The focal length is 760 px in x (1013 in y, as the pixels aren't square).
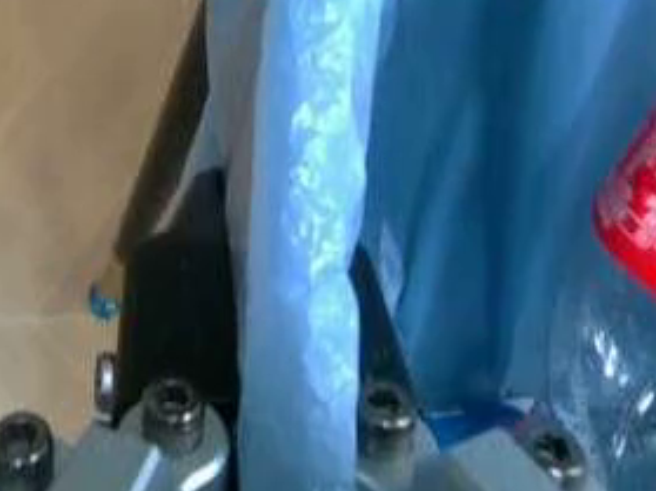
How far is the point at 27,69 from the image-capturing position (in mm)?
836

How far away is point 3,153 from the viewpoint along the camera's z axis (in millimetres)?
800

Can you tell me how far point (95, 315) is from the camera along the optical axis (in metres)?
0.802

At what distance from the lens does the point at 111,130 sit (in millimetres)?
861
